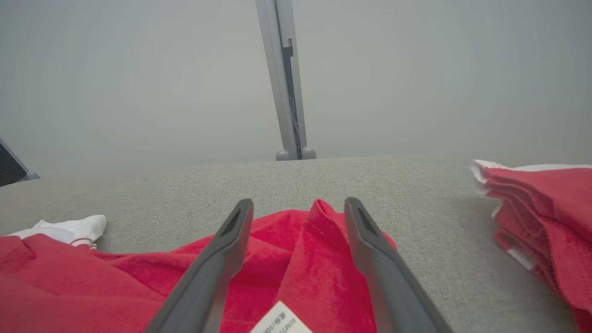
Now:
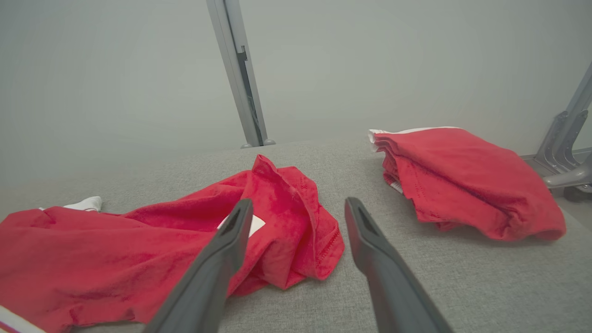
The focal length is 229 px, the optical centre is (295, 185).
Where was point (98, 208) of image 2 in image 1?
[97, 234]
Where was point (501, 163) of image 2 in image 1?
out of view
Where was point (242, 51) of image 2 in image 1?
[288, 45]
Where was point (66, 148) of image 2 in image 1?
[99, 141]
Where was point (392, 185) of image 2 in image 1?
[510, 252]
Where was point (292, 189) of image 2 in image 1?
hidden
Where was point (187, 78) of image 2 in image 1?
[224, 73]
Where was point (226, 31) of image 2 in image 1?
[272, 21]
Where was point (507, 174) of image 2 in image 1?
out of view
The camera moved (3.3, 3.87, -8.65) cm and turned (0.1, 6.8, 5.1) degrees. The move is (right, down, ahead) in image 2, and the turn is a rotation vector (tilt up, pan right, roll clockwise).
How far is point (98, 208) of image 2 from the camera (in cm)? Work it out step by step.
In image 1: (97, 234)
Lens distortion: small
With the camera's turn undone = (97, 234) rotated by (-0.1, -6.8, -5.1) degrees = (50, 261)
Disparity in y = 261 - 208 = 53 px
Pixels from centre = 261 - 185 = 76 px
Depth = (focal length * move down - pixels from centre * move ahead) / disparity = (229 * 3.87 - 76 * (-8.65)) / 53 = (886.23 - (-657.4)) / 53 = 1543.63 / 53 = 29.1 cm
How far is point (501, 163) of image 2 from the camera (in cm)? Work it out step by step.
In image 1: out of view, so can't triangulate
Depth: about 22.6 cm
